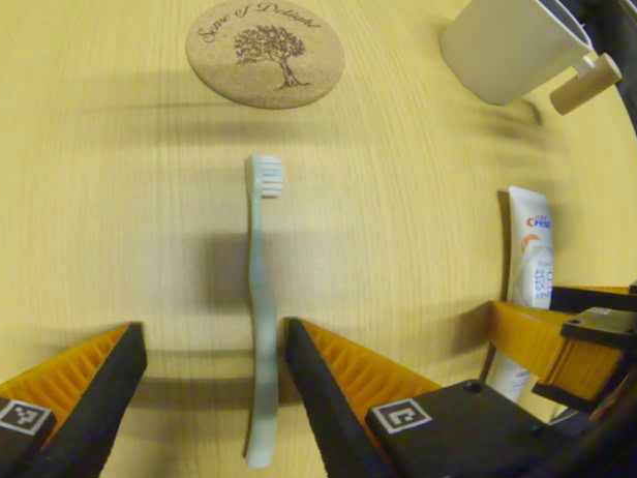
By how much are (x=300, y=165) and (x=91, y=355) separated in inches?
5.71

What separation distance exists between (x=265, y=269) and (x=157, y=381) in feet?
0.285

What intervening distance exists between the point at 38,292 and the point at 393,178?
20.9cm

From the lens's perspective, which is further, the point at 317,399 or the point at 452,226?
the point at 452,226

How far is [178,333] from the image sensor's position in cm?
14.6

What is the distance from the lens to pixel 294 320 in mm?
160

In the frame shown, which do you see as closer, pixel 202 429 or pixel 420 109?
pixel 202 429

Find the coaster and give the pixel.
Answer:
[265,53]

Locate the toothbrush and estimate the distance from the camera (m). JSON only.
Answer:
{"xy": [261, 304], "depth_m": 0.155}

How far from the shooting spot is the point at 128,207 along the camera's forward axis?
14.3 cm

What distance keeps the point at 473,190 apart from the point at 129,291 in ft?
0.718

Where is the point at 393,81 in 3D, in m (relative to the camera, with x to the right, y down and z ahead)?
(0.058, -0.115, 0.198)

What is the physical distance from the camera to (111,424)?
85mm

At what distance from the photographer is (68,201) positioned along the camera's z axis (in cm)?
13.2

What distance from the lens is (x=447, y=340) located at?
0.196 metres

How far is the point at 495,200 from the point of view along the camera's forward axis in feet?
0.708

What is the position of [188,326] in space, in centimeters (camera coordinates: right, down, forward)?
(-6.0, 5.0, 14.8)

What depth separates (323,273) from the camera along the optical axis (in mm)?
171
